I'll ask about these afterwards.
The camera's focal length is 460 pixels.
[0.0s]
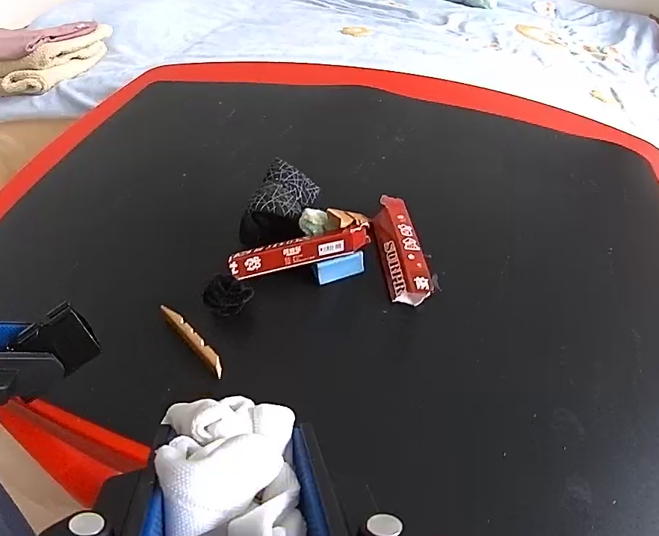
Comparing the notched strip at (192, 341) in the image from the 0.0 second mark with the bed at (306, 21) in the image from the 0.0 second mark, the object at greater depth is the bed.
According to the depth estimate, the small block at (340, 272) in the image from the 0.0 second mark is 29.3 cm from the camera.
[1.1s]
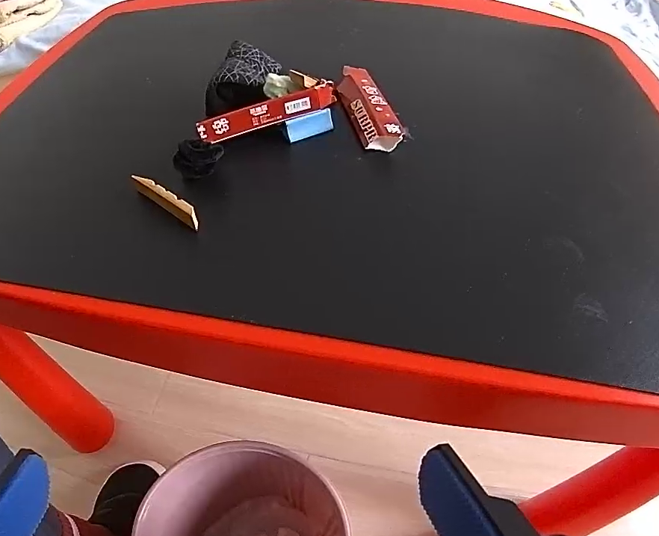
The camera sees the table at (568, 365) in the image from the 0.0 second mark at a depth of 25.0 cm.
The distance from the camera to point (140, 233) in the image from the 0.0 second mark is 33.0 cm.
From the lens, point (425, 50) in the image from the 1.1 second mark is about 37.4 cm away.
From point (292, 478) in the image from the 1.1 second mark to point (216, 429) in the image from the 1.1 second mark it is 21.6 cm.
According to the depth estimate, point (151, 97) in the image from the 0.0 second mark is 52.2 cm from the camera.
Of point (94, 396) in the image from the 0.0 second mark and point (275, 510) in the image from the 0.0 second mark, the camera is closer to point (275, 510) in the image from the 0.0 second mark.
